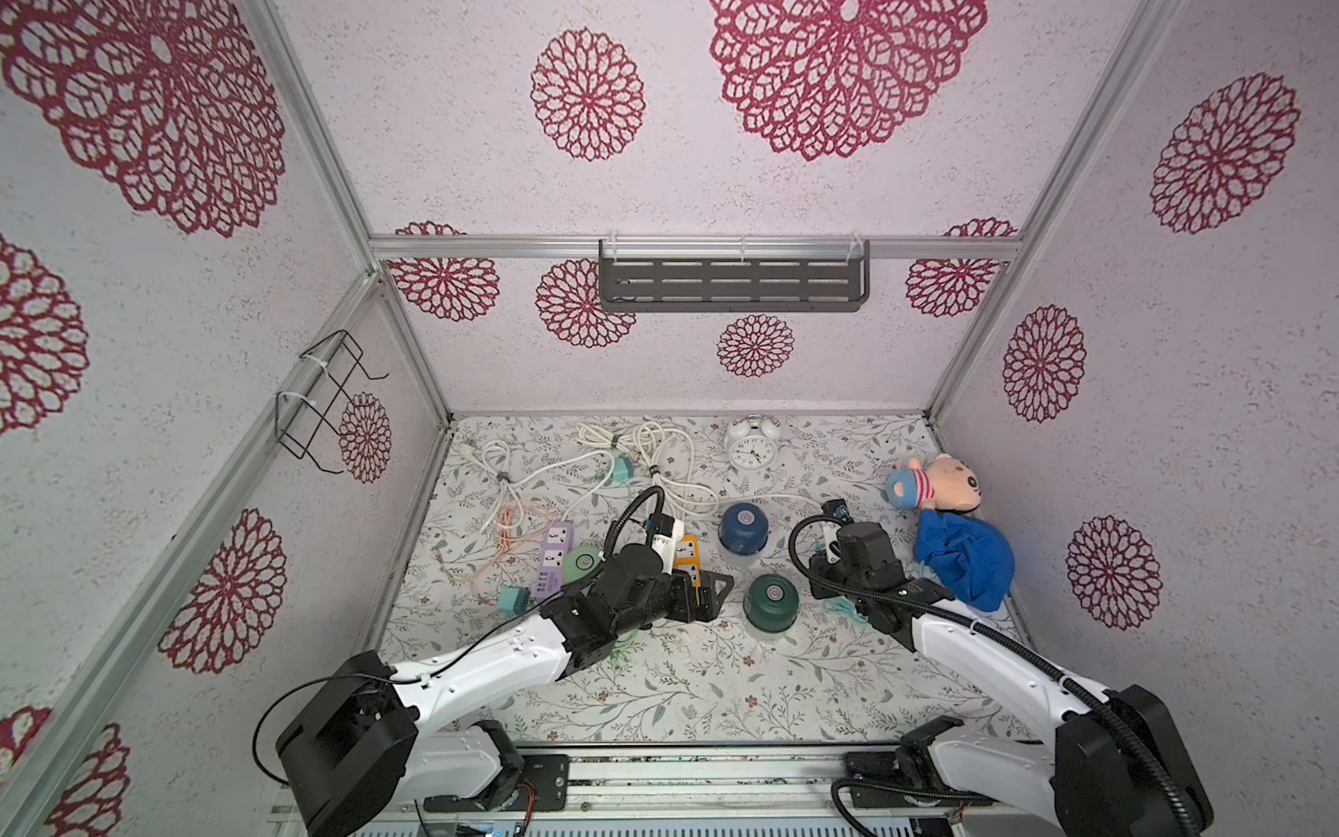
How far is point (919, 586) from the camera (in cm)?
63.8
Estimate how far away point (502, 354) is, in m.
1.148
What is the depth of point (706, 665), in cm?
86.8
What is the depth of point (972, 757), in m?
0.592
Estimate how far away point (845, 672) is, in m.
0.864
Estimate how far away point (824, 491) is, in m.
1.104
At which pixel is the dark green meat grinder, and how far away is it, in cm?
(769, 607), 82.0 cm
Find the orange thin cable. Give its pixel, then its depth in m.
(518, 522), 1.046 m
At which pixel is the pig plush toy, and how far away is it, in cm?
(946, 482), 101.1 cm
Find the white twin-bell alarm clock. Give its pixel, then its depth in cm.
(752, 448), 108.4 cm
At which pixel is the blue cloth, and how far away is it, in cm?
(970, 554), 94.2 cm
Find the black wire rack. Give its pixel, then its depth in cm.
(321, 411), 78.3 cm
